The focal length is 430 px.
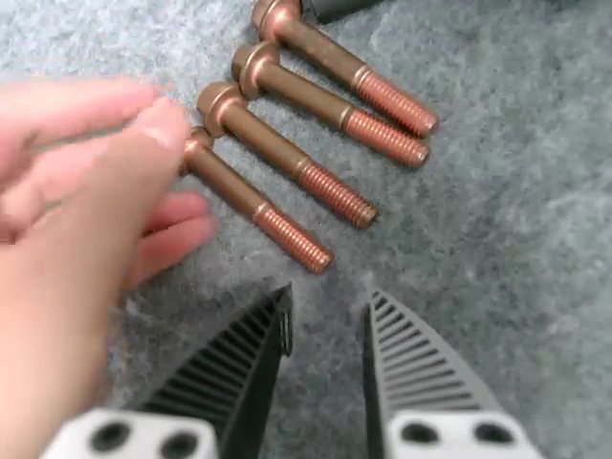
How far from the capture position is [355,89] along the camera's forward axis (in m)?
0.142

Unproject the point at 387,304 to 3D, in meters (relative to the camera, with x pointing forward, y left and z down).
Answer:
(0.120, -0.023, 0.021)

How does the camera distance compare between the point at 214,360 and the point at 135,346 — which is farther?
the point at 135,346

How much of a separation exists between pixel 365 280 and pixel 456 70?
72 mm

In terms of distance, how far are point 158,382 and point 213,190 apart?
8.7cm

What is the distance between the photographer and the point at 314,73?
0.154m

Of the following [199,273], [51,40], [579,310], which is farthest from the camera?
[51,40]

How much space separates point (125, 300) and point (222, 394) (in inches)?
3.85

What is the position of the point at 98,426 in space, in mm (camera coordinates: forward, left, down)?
(71, 34, 32)

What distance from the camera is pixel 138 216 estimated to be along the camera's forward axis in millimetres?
99

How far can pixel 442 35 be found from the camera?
14.0 centimetres

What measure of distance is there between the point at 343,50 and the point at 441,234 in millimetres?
68

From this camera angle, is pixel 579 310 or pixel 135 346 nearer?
pixel 579 310

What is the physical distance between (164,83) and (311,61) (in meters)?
0.062

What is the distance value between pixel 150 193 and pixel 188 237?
0.049 meters

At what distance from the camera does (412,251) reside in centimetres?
13.5

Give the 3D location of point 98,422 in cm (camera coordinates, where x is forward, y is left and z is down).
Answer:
(7.2, 3.4, 3.2)

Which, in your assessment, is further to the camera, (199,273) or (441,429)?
(199,273)

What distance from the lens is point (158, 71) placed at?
177 millimetres

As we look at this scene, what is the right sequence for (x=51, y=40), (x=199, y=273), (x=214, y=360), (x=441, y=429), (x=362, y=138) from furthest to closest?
(x=51, y=40) > (x=199, y=273) > (x=362, y=138) > (x=214, y=360) > (x=441, y=429)

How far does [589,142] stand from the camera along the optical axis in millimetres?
122

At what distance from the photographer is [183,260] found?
0.535ft

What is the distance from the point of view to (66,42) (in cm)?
19.7
